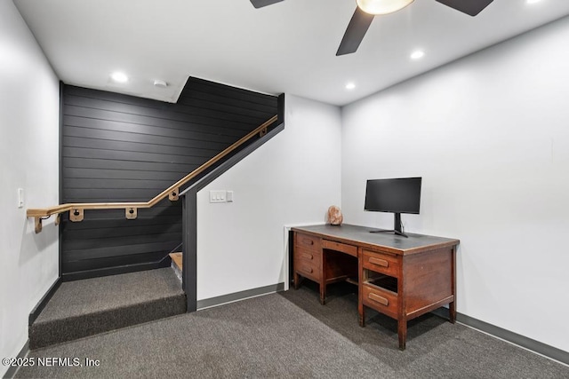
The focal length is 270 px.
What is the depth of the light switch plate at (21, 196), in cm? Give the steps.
Edge pixels: (20, 187), (20, 208)
Actual size ≈ 14.7 cm
Size in the image = 208 - 187 = 21 px
Depth = focal length * actual size / size in the image = 270 * 14.7 / 21 = 189.0 cm
